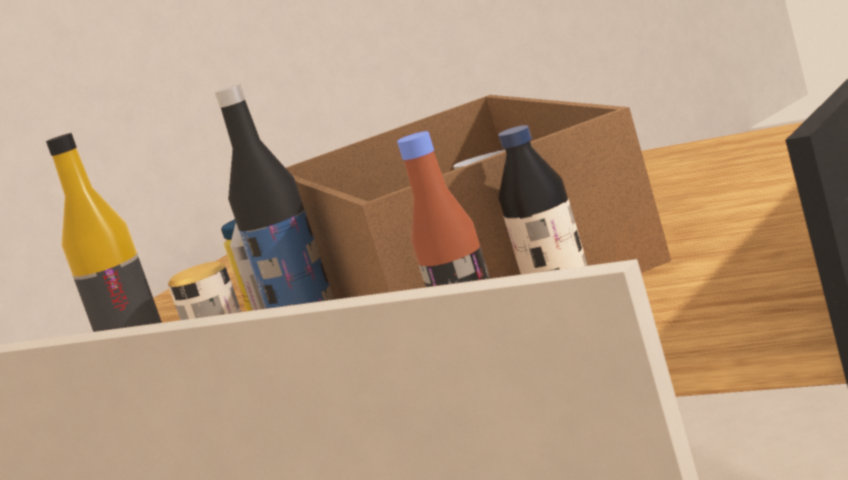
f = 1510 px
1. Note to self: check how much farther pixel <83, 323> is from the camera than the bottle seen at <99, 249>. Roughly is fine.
The gap is 8ft.
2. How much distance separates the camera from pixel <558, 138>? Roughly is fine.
5ft from the camera.
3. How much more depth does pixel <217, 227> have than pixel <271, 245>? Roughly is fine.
About 9ft further away.
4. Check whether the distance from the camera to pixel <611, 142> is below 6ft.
yes
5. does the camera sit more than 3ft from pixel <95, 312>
yes
